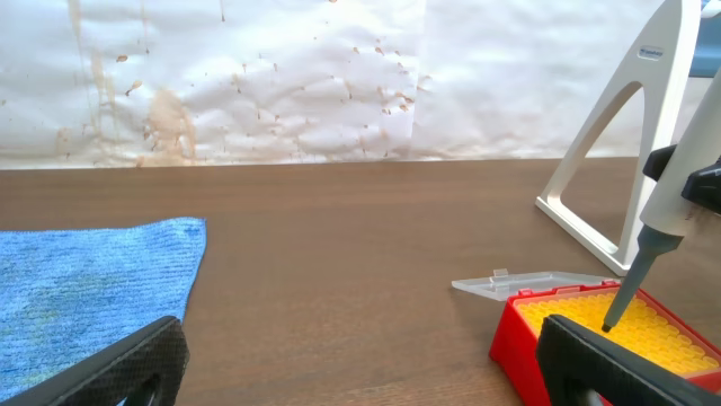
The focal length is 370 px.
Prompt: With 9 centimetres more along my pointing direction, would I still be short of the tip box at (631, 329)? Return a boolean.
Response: true

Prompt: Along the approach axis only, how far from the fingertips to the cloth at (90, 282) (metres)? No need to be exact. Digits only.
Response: 0.18

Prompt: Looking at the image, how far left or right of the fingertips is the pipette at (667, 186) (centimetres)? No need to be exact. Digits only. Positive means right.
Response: 17

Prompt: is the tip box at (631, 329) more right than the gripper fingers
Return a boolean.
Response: true

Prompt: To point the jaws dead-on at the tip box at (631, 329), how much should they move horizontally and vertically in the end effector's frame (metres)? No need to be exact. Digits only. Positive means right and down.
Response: [0.19, 0.12]

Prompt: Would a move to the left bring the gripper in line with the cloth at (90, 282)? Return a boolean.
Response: true

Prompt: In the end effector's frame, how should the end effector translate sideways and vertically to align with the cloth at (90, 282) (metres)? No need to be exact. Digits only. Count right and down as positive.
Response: [-0.26, 0.14]

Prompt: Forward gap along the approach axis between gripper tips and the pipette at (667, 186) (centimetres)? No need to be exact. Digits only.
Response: 13

